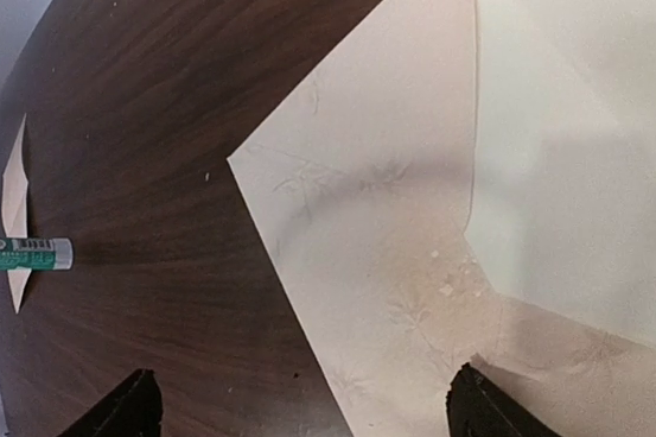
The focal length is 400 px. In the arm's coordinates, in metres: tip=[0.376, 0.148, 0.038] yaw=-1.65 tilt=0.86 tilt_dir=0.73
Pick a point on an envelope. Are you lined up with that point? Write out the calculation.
Envelope: at (454, 190)
Spot straight below the gripper: (364, 369)
Error right in the image ≈ 0.029 m
Error up in the image ≈ 0.052 m
Image right, in the arm's axes = (cos(yaw), sin(yaw)) = (cos(-1.65), sin(-1.65)) = (-0.079, -0.997)
Image up, in the arm's axes = (-sin(yaw), cos(yaw)) = (0.997, -0.079)
Move = error right · image right + error up · image up = 0.029 · (-0.079, -0.997) + 0.052 · (0.997, -0.079) = (0.050, -0.033) m
Target = tip + move = (0.376, 0.148) + (0.050, -0.033) = (0.426, 0.115) m
Distance to move = √(0.050² + (-0.033)²) = 0.060 m
Lined up (within 0.02 m)? 0.060 ≥ 0.02, so no
